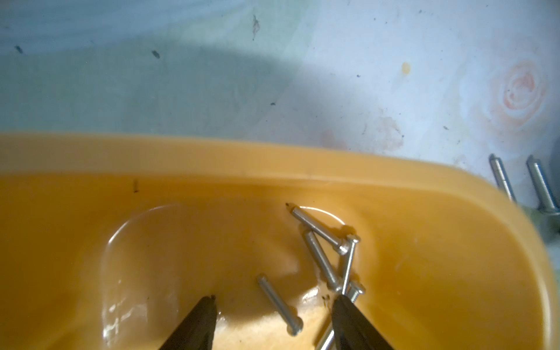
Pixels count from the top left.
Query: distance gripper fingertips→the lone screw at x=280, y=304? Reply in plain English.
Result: Something like 8 mm.
